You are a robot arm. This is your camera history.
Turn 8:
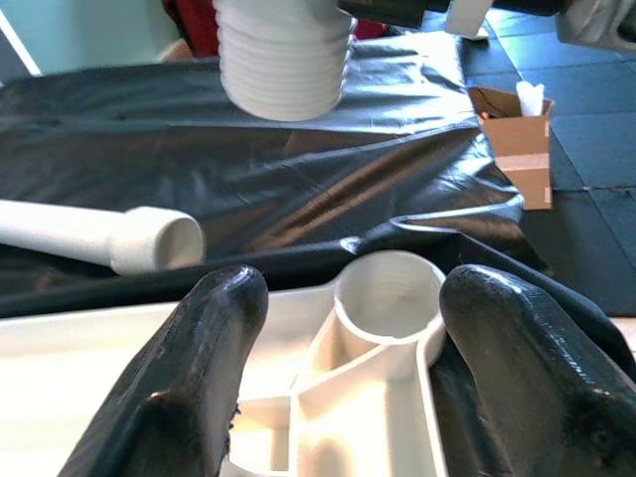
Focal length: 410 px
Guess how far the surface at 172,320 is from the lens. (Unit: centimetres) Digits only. 7.4
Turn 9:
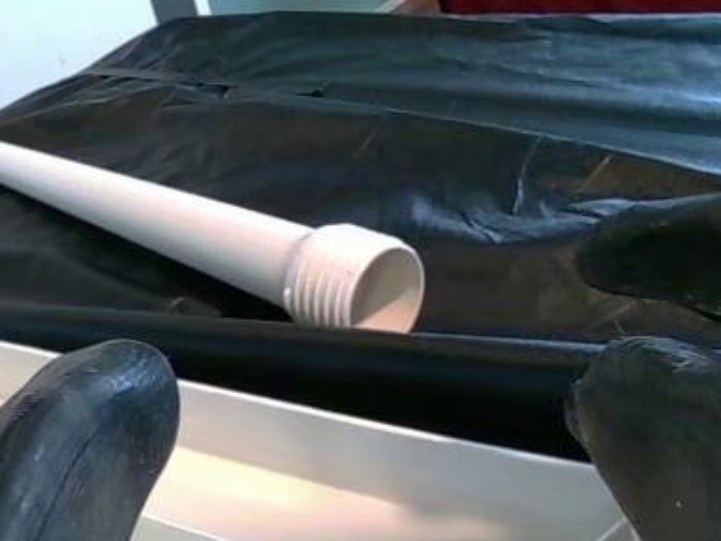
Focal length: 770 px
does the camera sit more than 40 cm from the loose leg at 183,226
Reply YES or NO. NO
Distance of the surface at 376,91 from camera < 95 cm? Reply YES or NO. YES
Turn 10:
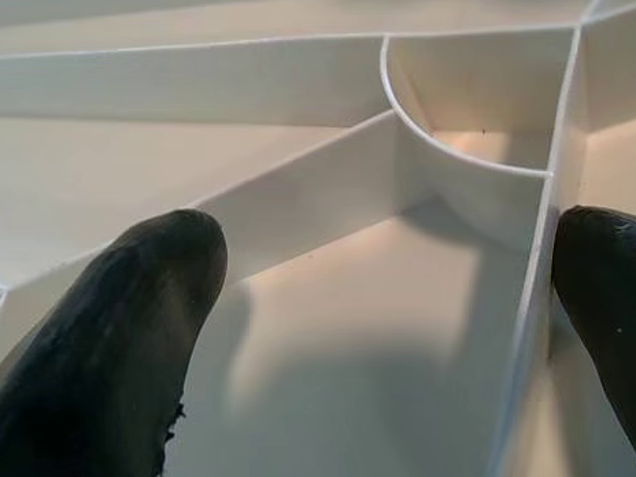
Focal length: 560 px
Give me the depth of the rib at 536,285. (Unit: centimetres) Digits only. 9.0
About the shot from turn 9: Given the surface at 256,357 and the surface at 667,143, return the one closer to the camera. surface at 256,357
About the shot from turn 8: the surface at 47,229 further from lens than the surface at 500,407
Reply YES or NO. YES
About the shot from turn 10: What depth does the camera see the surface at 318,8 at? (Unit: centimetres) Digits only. 18.9
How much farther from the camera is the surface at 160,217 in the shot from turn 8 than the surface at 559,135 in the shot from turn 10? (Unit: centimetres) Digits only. 11.9
